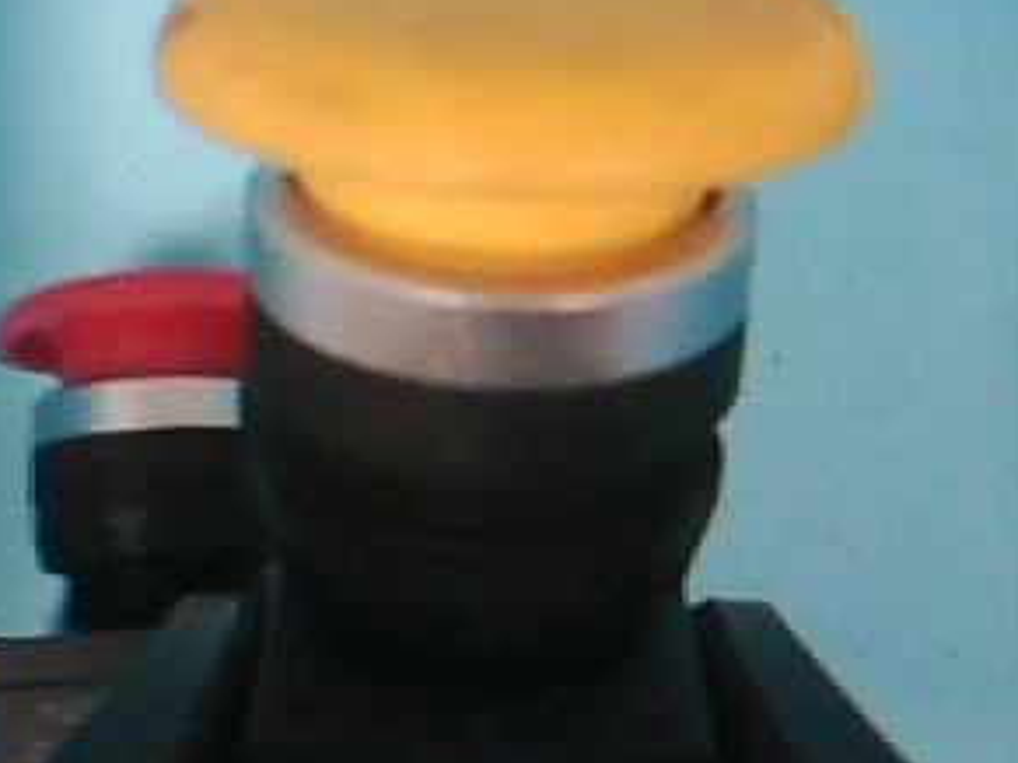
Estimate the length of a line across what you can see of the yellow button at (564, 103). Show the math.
Real size ~ 3.7 cm
Endpoints: (169, 103), (865, 103)
Apparent size = 865 - 169 = 696 px
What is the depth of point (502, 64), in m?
0.084
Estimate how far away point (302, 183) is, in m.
0.094
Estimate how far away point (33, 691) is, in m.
0.176
